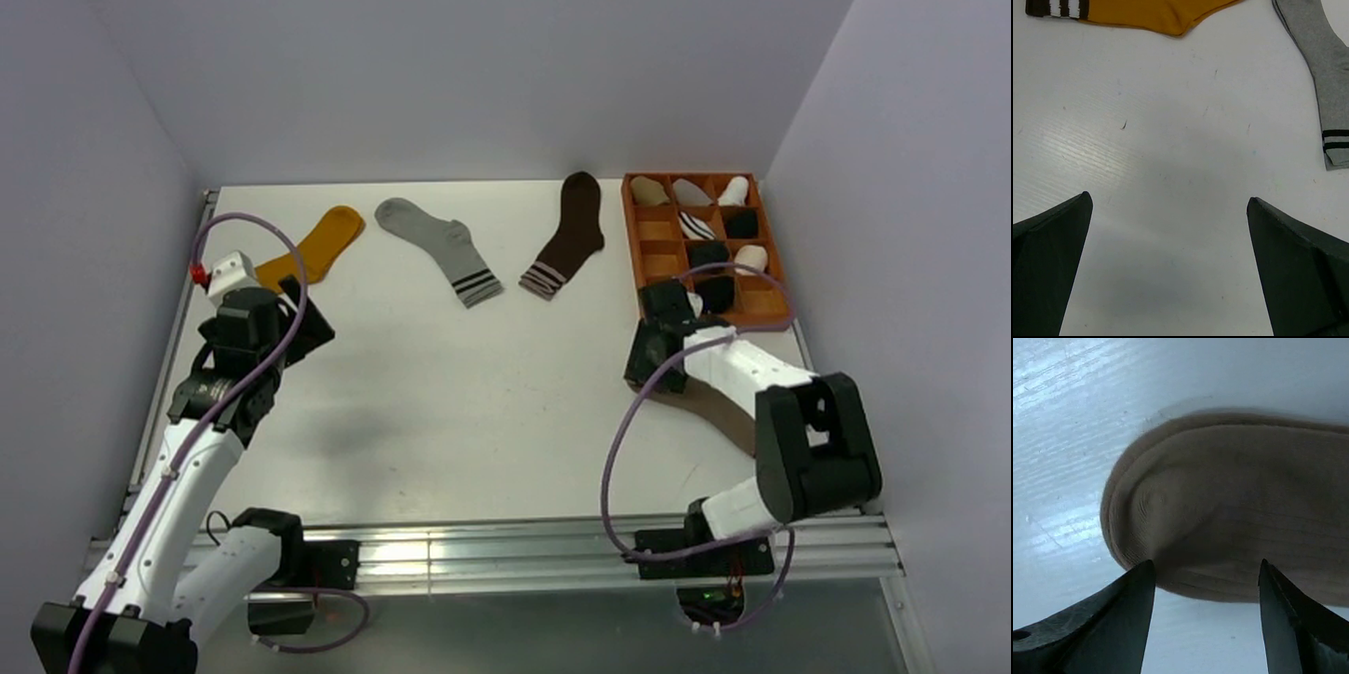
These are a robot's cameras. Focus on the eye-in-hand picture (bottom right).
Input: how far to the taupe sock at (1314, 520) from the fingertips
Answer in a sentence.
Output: Right now, the taupe sock at (1314, 520) is 4.8 cm from the gripper tips.
